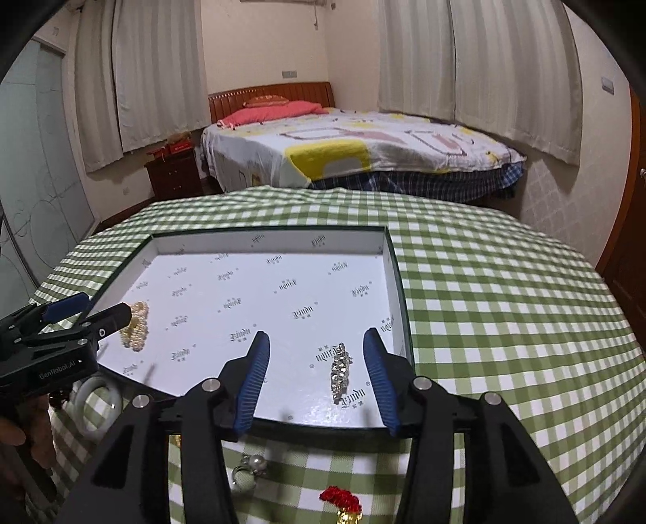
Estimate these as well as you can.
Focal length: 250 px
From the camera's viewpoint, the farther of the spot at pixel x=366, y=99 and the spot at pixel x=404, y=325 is the spot at pixel x=366, y=99.
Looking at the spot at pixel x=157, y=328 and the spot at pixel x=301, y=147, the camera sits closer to the spot at pixel x=157, y=328.
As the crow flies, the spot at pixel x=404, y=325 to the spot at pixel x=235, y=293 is 167 mm.
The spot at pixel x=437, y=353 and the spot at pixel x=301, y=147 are 508 mm apart.
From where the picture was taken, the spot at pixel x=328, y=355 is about 184 mm away.
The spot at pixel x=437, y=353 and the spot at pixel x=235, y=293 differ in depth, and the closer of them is the spot at pixel x=437, y=353.
